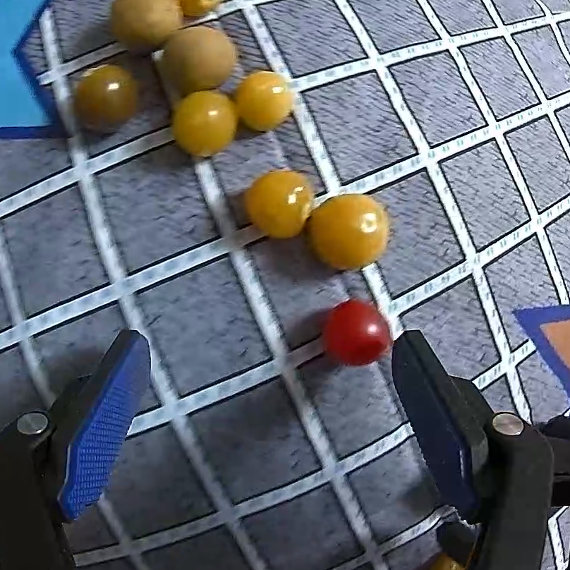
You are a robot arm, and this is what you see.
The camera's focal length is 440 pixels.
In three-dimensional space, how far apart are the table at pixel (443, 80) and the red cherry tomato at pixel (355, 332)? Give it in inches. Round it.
4 inches or so.
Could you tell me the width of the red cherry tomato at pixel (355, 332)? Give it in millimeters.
About 21 millimeters, judging by the image.
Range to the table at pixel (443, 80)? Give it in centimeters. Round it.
About 16 centimeters.
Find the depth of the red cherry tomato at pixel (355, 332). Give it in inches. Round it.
Roughly 5 inches from the viewpoint.
